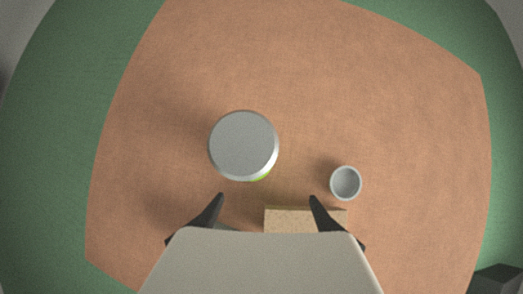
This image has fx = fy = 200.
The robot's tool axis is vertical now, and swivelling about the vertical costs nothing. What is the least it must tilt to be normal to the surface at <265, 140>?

0°

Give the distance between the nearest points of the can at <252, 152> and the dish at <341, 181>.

8.6 cm

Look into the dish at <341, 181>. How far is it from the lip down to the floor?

1.2 cm

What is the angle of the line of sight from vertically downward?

10°

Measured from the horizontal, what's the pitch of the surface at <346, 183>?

0°

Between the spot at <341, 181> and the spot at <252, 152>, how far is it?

17.4 cm

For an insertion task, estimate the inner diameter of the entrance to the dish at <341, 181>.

4.5 cm

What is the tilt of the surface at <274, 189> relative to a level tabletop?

0°

